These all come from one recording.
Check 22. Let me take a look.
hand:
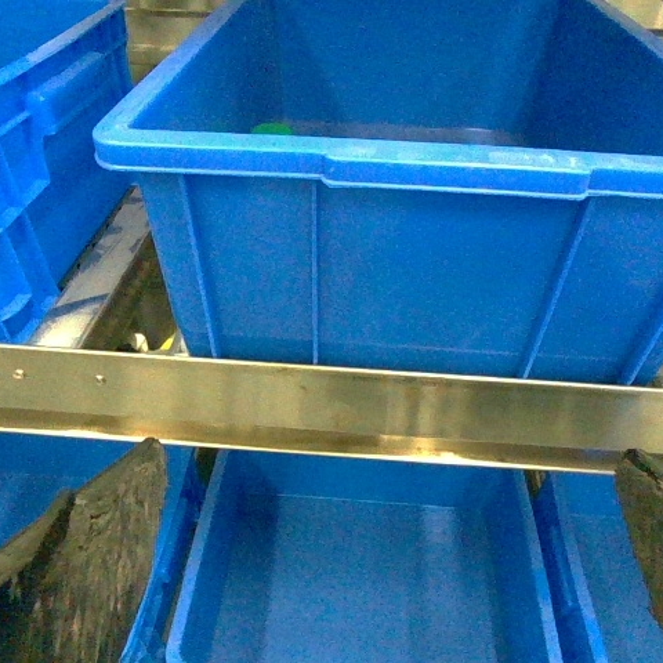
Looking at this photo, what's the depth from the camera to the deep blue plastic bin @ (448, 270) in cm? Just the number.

31.4

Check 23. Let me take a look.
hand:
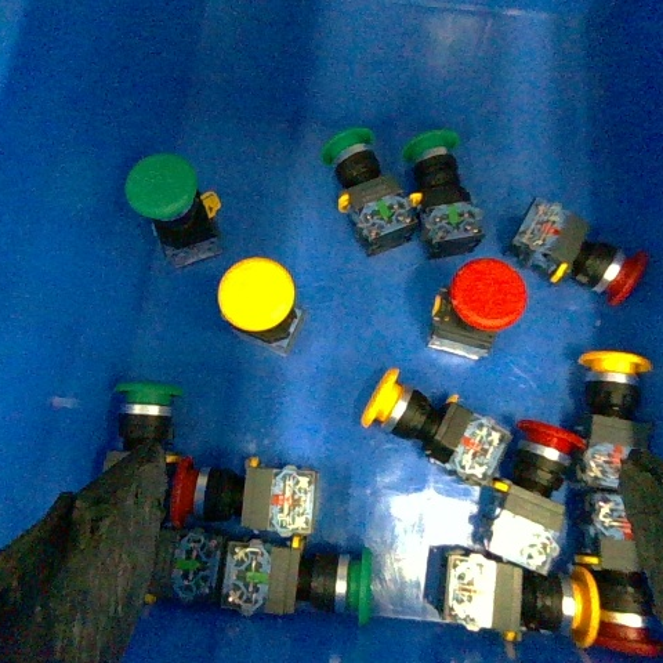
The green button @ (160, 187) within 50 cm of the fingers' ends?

yes

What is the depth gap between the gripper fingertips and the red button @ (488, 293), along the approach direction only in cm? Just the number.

17.2

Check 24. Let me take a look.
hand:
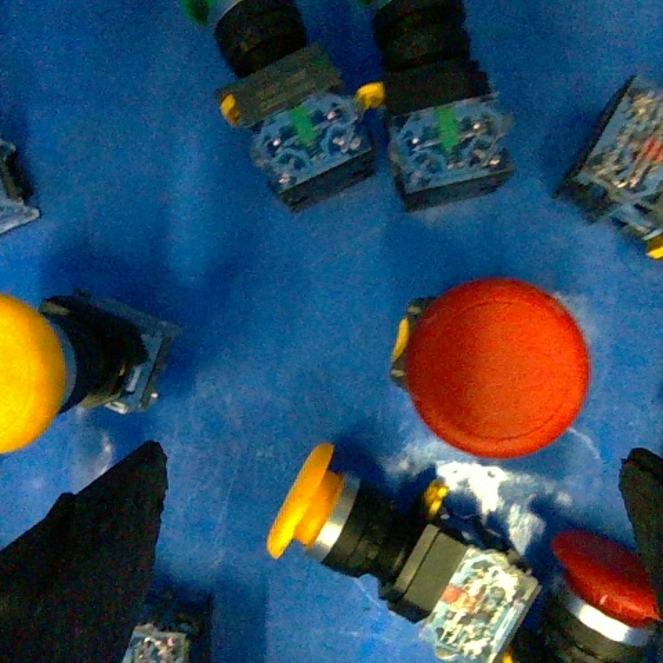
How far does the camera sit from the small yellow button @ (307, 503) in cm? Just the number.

16.2

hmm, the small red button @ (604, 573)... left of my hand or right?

right

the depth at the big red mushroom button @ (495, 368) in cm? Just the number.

11.5

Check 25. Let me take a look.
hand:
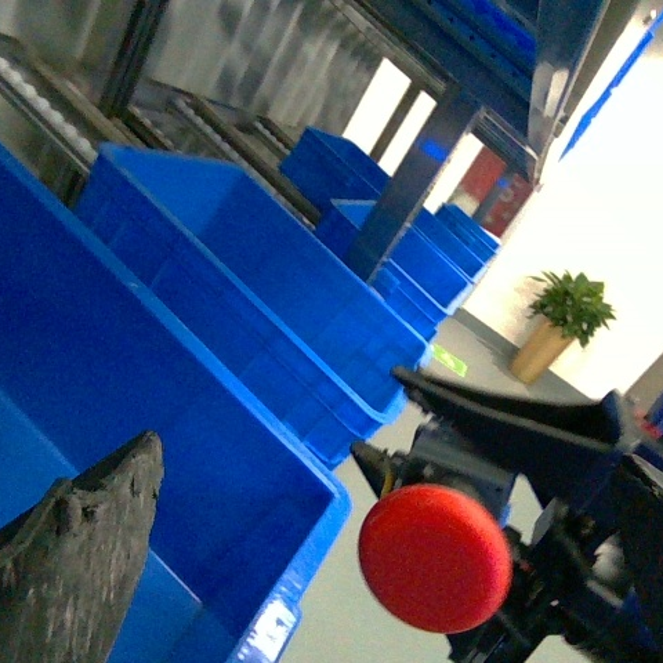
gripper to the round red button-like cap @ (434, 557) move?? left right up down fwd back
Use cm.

2.2 to the right, 7.5 down, 3.7 forward

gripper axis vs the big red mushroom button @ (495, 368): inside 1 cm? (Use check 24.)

no

